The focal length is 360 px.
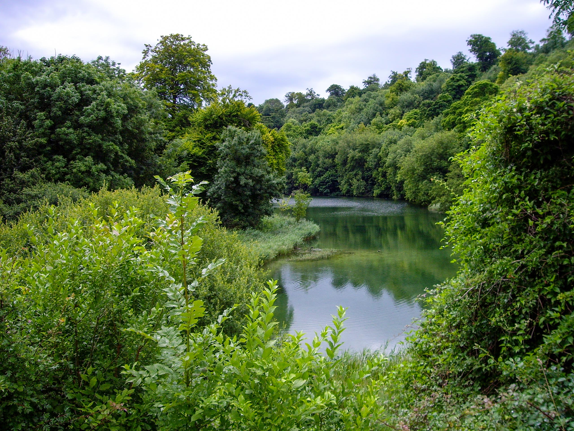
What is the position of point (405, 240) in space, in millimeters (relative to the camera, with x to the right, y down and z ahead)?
(7104, 1480, 21734)

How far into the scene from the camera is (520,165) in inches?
143

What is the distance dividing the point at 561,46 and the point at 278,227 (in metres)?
31.6

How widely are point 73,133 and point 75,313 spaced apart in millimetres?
15315

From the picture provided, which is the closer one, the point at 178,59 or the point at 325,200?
the point at 178,59

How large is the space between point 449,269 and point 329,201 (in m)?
34.8

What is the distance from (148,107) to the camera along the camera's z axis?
21.4 meters

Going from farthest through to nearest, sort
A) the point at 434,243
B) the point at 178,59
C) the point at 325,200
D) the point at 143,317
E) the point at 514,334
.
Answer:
1. the point at 325,200
2. the point at 178,59
3. the point at 434,243
4. the point at 514,334
5. the point at 143,317

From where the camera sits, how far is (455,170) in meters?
30.2

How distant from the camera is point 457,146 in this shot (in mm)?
35562

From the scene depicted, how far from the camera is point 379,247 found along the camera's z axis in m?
20.2

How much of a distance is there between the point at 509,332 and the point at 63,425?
11.4 feet

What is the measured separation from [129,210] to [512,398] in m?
3.45

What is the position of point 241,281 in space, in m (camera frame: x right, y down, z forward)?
(-0.89, 1.31, 7.20)

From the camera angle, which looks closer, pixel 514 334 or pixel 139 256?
pixel 139 256

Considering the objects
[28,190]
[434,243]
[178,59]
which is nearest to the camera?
[28,190]

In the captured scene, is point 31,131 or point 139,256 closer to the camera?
point 139,256

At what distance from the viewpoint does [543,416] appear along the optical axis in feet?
7.91

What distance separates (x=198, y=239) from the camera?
177 centimetres

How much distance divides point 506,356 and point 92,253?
11.8ft

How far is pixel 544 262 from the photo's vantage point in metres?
3.24

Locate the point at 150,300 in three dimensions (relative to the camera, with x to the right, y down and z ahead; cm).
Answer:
(-98, 61, 260)

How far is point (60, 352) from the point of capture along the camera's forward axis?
7.46ft
